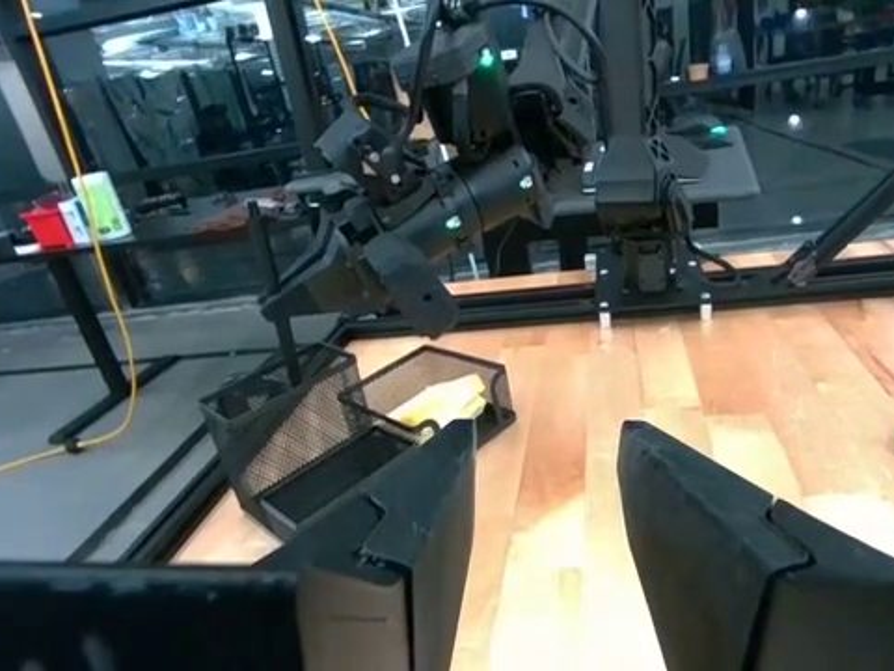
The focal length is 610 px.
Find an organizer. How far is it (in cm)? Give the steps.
Pixel: (300, 446)
Opposite edges: (229, 479), (358, 390)
Apparent size = sqrt((358 - 229)**2 + (479 - 390)**2) = 157 px
Actual size ~ 11.0 cm
Depth = focal length * actual size / apparent size = 610 * 11.0 / 157 = 42.7 cm
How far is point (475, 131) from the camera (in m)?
0.394
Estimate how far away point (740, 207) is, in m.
0.841
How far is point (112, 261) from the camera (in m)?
3.669
